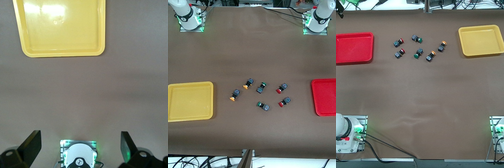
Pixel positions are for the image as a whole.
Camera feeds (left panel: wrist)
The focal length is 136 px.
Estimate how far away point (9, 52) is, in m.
0.572
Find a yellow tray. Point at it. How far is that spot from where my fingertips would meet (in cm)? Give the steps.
Where the fingertips would meet: pixel (82, 133), depth ≈ 16.4 cm
Yellow tray: pixel (62, 26), depth ≈ 54.2 cm
Ahead = object depth - fingertip depth = 54.2 - 16.4 = 37.8 cm
Right of the fingertips ≈ -10.3 cm
Down from the fingertips ≈ -29.3 cm
Straight-line distance = √(ahead² + right² + down²) = √(37.8² + (-10.3)² + (-29.3)²) = 48.9 cm
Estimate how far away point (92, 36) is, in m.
0.559
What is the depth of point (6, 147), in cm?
74.6
